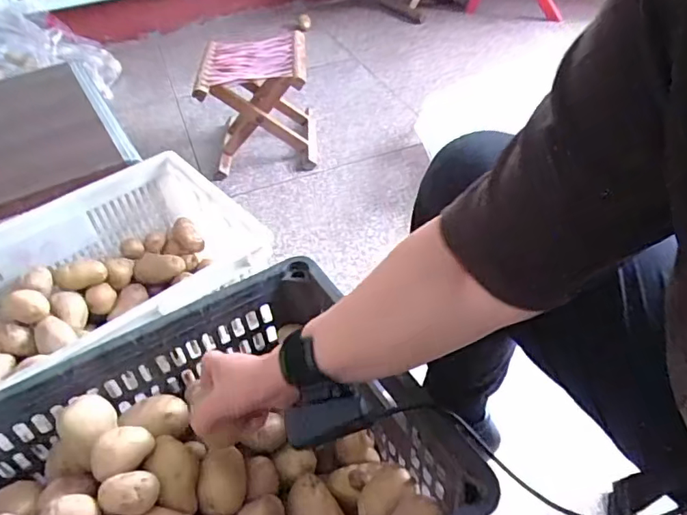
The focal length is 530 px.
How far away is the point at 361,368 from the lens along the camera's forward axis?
41.8 centimetres

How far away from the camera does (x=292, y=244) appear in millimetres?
1116

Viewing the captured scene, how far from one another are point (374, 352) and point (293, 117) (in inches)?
49.00

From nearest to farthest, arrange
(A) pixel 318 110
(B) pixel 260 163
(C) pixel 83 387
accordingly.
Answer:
(C) pixel 83 387
(B) pixel 260 163
(A) pixel 318 110

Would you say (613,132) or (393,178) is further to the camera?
(393,178)

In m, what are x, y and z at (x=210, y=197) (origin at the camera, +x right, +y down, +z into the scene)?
(-0.211, -0.095, 0.837)

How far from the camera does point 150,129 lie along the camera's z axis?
1.860 meters

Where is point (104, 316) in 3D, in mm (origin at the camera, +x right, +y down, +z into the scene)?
(-376, 93, 833)

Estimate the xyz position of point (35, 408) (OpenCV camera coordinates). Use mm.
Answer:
(-310, 152, 533)

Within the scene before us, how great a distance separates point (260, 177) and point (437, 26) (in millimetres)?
1263

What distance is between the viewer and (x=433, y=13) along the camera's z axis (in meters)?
2.294

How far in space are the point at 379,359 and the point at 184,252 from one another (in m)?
0.635

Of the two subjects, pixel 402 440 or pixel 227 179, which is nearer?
pixel 402 440

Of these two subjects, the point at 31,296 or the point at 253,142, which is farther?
the point at 253,142

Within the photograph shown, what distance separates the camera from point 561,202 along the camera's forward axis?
0.297 meters

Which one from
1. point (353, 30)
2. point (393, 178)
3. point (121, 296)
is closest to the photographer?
point (121, 296)

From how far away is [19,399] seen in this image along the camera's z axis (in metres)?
0.517

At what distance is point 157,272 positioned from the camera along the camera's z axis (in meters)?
0.892

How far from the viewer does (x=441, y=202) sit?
1.609 ft

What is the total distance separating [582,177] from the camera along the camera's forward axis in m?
0.284

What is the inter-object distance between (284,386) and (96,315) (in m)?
0.505

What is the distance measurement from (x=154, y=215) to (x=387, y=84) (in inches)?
44.63

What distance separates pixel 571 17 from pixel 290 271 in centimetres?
209.0
